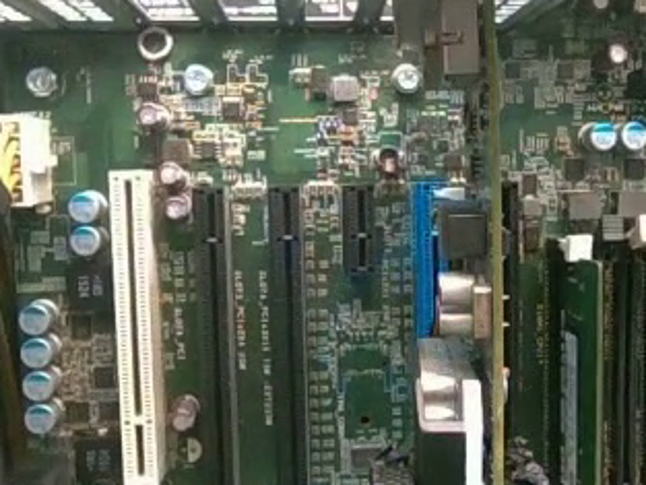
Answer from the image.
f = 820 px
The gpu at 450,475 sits 12.7 cm from the camera.
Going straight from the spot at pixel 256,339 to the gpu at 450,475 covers 11.7 cm.
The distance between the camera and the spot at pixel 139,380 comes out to 22.6 cm.
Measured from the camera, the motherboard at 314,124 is 23.3 cm away.
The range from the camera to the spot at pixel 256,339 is 23.7 cm.
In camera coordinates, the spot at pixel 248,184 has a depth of 23.4 cm.
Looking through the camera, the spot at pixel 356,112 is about 23.2 cm away.
